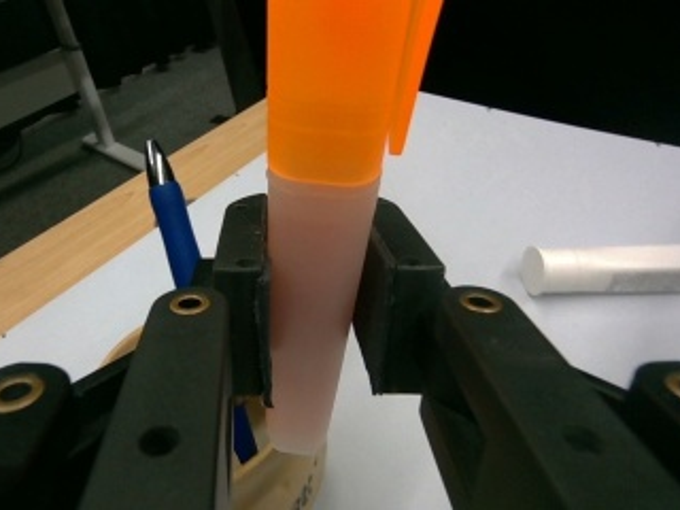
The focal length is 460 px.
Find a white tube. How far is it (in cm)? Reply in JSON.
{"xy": [672, 268], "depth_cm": 23.2}
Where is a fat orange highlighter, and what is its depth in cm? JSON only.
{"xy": [347, 45], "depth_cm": 5.9}
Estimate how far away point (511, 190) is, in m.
0.322
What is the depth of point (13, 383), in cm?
6.3
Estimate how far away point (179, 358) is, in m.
0.063
